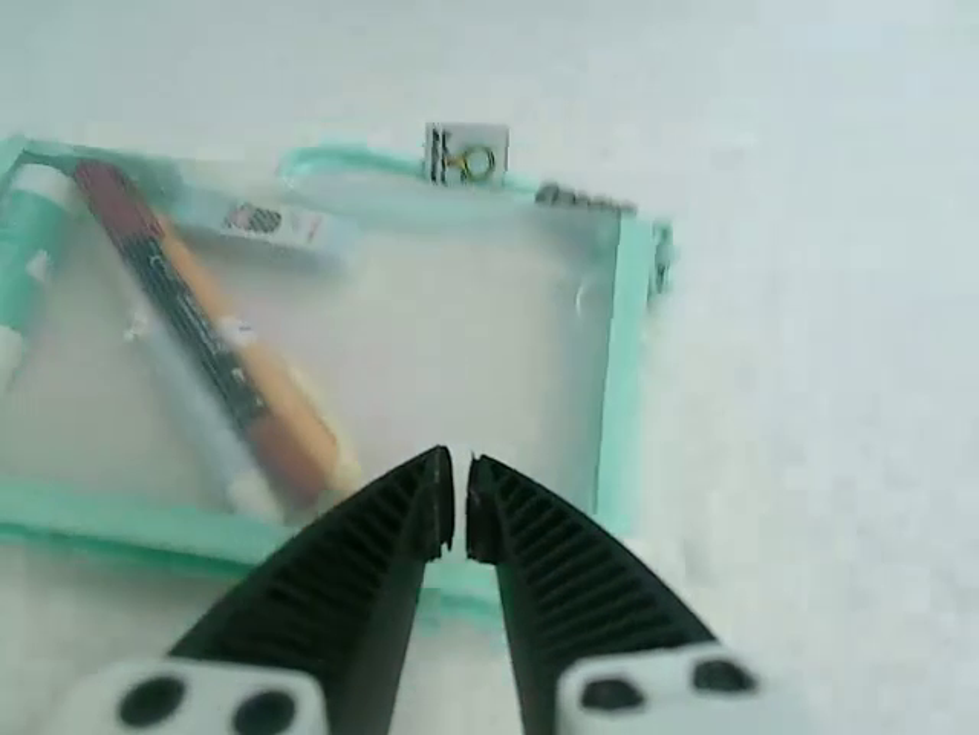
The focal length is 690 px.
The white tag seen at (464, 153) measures 3.1 centimetres across.
